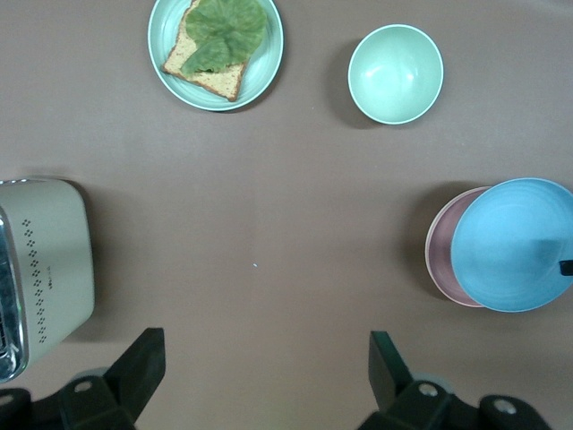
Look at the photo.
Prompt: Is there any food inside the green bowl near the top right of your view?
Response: No, the green bowl is empty.

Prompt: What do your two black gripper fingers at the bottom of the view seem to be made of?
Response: They seem to be made of hard black plastic or metal.

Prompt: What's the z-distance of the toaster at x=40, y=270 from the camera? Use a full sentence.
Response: The photo places the toaster at x=40, y=270 at a depth of 0.448 m.

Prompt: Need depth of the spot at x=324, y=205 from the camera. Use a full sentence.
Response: From where the picture was taken, the spot at x=324, y=205 is about 0.571 m away.

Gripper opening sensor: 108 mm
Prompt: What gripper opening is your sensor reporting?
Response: The sensor reports a gripper opening of 108 mm.

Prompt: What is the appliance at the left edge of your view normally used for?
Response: It is normally used for toasting slices of bread.

